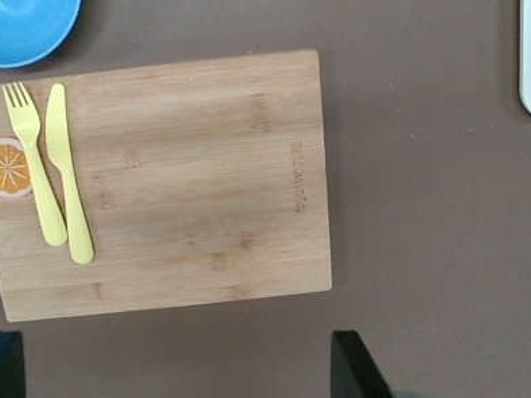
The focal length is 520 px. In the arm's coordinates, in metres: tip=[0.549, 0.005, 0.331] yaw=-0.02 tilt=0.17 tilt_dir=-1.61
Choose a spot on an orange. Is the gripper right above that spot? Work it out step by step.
Orange: pixel (6, 176)
Going straight down, the gripper lands at: (200, 123)
Error right in the picture ≈ -0.181 m
Error up in the picture ≈ -0.046 m
Picture right, in the arm's axes = (cos(yaw), sin(yaw)) = (cos(-0.02), sin(-0.02)) = (1.000, -0.020)
Picture up, in the arm's axes = (-sin(yaw), cos(yaw)) = (0.020, 1.000)
Move = error right * picture right + error up * picture up = -0.181 * (1.000, -0.020) + (-0.046) * (0.020, 1.000) = (-0.182, -0.042) m
Target = tip + move = (0.549, 0.005) + (-0.182, -0.042) = (0.367, -0.037) m
Distance to move = sqrt((-0.182)^2 + (-0.042)^2) = 0.187 m
Lined up (within 0.02 m)? 0.187 >= 0.02, so no
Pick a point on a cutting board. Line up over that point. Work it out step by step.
Cutting board: pixel (199, 153)
Going straight down, the gripper lands at: (200, 123)
Error right in the picture ≈ -0.001 m
Error up in the picture ≈ -0.029 m
Picture right, in the arm's axes = (cos(yaw), sin(yaw)) = (cos(-0.02), sin(-0.02)) = (1.000, -0.020)
Picture up, in the arm's axes = (-sin(yaw), cos(yaw)) = (0.020, 1.000)
Move = error right * picture right + error up * picture up = -0.001 * (1.000, -0.020) + (-0.029) * (0.020, 1.000) = (-0.002, -0.029) m
Target = tip + move = (0.549, 0.005) + (-0.002, -0.029) = (0.547, -0.024) m
Distance to move = sqrt((-0.002)^2 + (-0.029)^2) = 0.029 m
Lined up already (within 0.02 m)? 0.029 >= 0.02, so no
